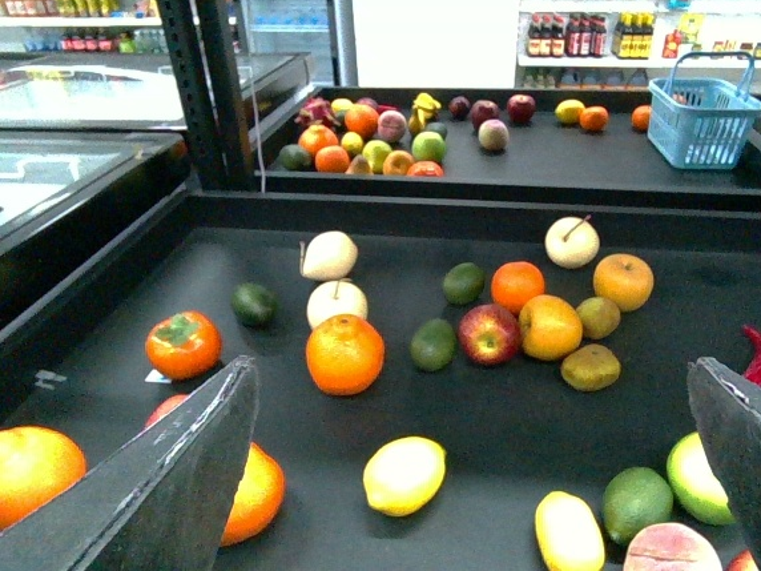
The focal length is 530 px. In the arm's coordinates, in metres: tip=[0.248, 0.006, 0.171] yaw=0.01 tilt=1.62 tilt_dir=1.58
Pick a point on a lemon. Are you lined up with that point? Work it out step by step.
Lemon: at (402, 473)
Going straight down, the gripper lands: below the picture
Error right in the picture ≈ -0.042 m
Error up in the picture ≈ 0.270 m
Picture right, in the arm's axes = (cos(yaw), sin(yaw)) = (cos(0.01), sin(0.01)) = (1.000, 0.010)
Picture up, in the arm's axes = (-sin(yaw), cos(yaw)) = (-0.010, 1.000)
Move = error right * picture right + error up * picture up = -0.042 * (1.000, 0.010) + 0.270 * (-0.010, 1.000) = (-0.045, 0.270) m
Target = tip + move = (0.248, 0.006) + (-0.045, 0.270) = (0.203, 0.276) m
Length of the move = sqrt((-0.045)^2 + 0.270^2) = 0.274 m
Lined up (within 0.02 m)? 0.274 >= 0.02, so no
